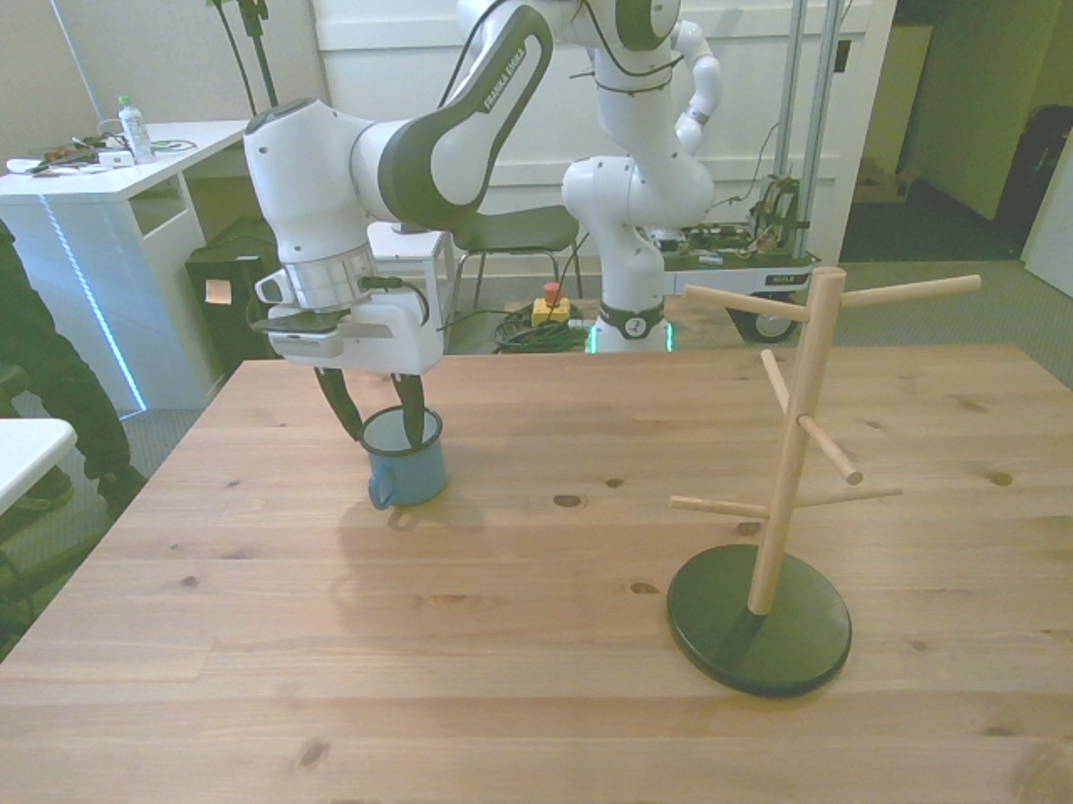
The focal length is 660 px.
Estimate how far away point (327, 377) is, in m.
0.725
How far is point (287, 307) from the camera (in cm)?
67.0
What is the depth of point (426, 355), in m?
0.642
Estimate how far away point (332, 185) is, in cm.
59.0
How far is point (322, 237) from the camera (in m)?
0.602
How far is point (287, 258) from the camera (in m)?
0.613
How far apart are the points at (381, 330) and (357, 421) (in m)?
0.163
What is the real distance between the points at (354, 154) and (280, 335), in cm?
21.4
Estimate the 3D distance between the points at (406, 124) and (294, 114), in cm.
9.4
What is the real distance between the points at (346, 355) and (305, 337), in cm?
5.3
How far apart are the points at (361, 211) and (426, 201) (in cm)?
10.1
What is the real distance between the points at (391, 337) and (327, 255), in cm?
9.5
